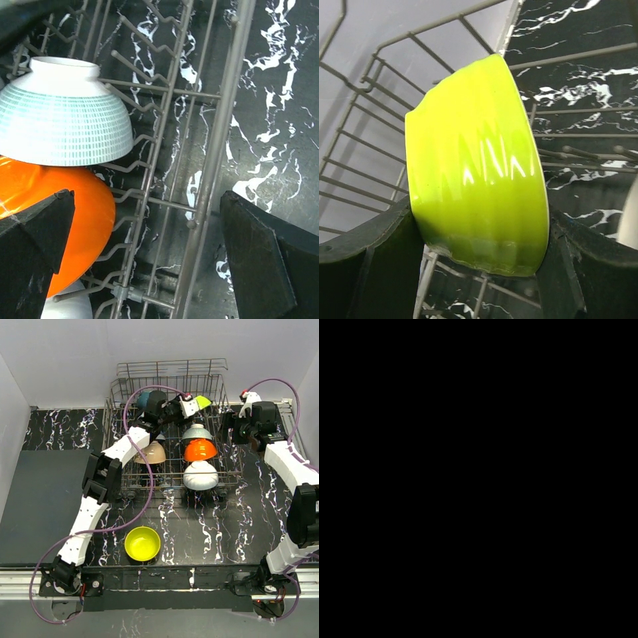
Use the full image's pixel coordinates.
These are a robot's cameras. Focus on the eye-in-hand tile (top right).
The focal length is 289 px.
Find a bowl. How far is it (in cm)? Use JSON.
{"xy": [478, 159], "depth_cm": 9.5}
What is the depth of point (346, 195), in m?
0.28
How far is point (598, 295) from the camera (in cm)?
6.1
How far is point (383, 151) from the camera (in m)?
0.30
